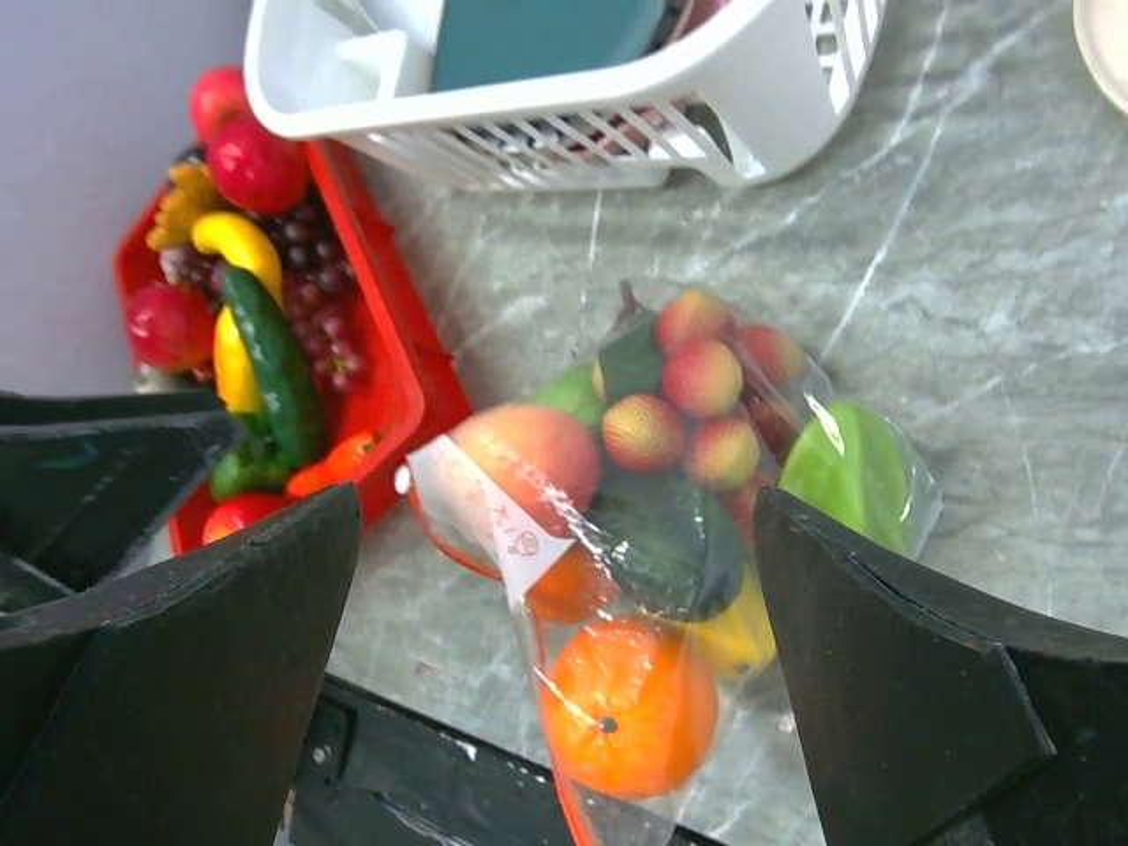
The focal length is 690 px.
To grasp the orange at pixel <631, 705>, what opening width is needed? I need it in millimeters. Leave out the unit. 74
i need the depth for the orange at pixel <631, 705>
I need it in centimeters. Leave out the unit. 28.0
